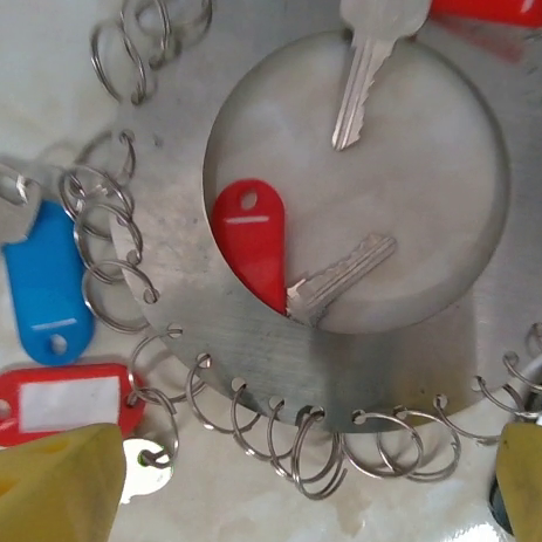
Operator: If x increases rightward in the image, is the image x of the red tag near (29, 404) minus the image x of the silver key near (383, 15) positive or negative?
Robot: negative
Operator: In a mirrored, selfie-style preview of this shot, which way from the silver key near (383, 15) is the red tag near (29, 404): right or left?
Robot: right
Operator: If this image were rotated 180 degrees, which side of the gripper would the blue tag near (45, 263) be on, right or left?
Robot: right
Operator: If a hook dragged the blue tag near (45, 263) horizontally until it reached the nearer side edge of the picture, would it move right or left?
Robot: left
